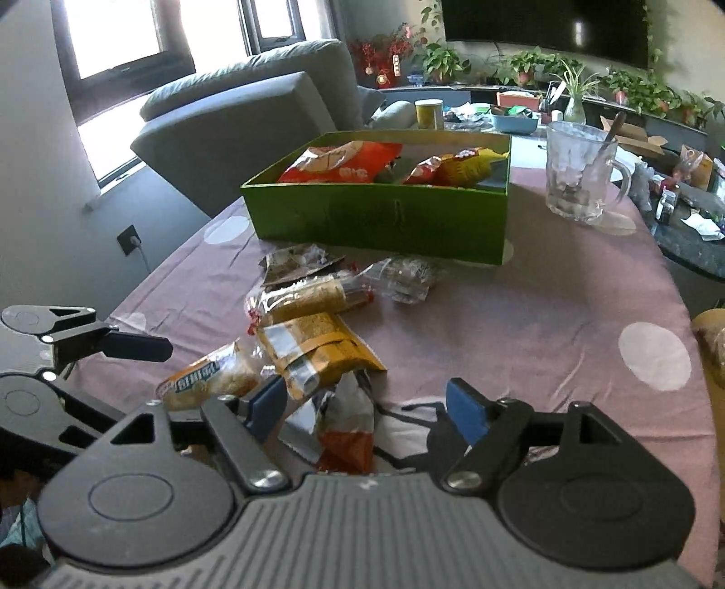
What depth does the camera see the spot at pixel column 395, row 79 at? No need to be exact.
It's about 2.03 m away.
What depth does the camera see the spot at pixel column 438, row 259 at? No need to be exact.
It's about 0.30 m away.
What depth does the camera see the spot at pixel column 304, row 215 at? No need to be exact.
It's about 0.33 m away.
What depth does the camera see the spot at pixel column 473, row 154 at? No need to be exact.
It's about 0.33 m away.
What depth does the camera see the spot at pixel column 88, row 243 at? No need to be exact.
It's about 0.81 m away.
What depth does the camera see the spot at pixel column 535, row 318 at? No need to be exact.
It's about 0.23 m away.
